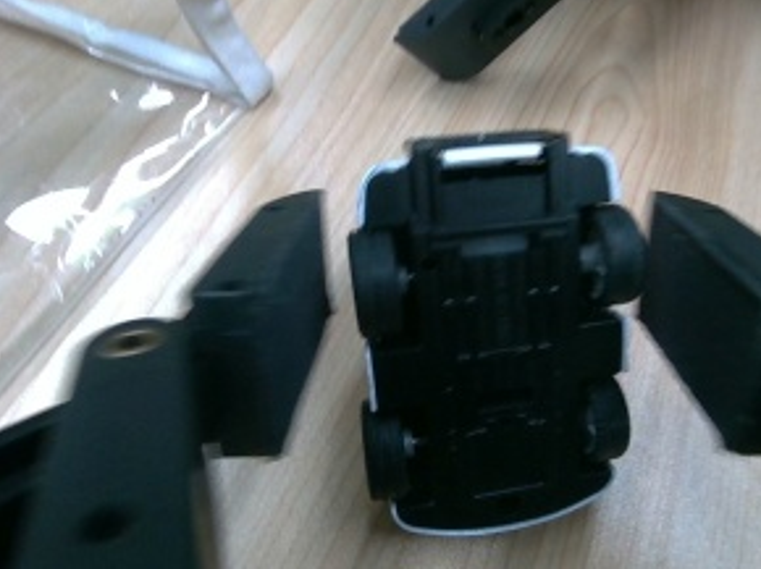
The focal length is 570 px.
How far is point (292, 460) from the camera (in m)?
0.111
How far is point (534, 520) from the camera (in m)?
0.099
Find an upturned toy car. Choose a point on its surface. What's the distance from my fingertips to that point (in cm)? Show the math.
Where the fingertips would meet: at (476, 229), depth ~ 10.8 cm
Upturned toy car: at (489, 347), depth ~ 9.2 cm
Forward = object depth - fingertip depth = 9.2 - 10.8 = -1.6 cm
Right of the fingertips ~ 0.1 cm
Down from the fingertips ~ 2.0 cm
Straight-line distance = sqrt(forward**2 + right**2 + down**2) = sqrt((-1.6)**2 + 0.1**2 + 2.0**2) = 2.6 cm
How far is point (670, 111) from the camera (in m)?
0.181
